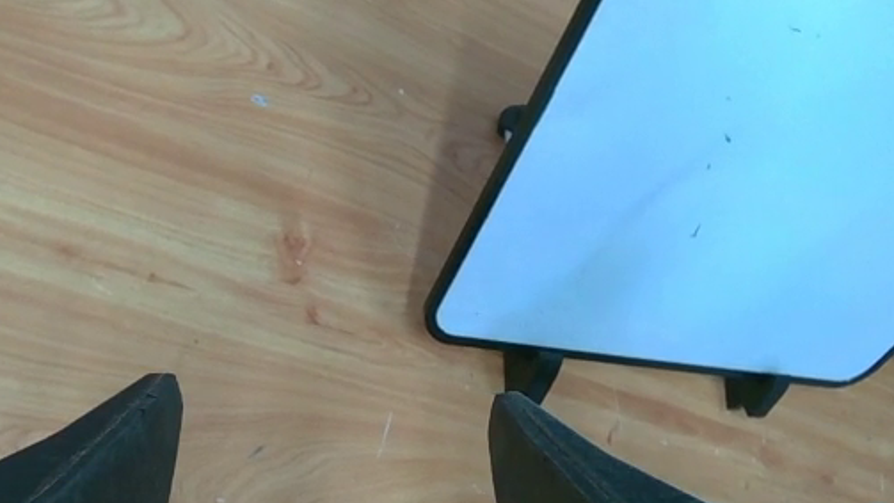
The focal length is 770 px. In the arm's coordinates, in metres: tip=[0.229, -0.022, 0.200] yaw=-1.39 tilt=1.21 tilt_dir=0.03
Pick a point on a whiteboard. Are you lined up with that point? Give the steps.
Whiteboard: pixel (795, 143)
Spot straight below the gripper: (162, 473)
Error right in the image ≈ 0.228 m
Error up in the image ≈ 0.136 m
Image right, in the arm's axes = (cos(yaw), sin(yaw)) = (cos(-1.39), sin(-1.39)) = (0.180, -0.984)
Image up, in the arm's axes = (-sin(yaw), cos(yaw)) = (0.984, 0.180)
Move = error right × image right + error up × image up = 0.228 × (0.180, -0.984) + 0.136 × (0.984, 0.180) = (0.175, -0.200) m
Goal = tip + move = (0.229, -0.022) + (0.175, -0.200) = (0.404, -0.222) m
Distance to move = √(0.175² + (-0.200)²) = 0.266 m
Lined up (within 0.02 m)? 0.266 ≥ 0.02, so no
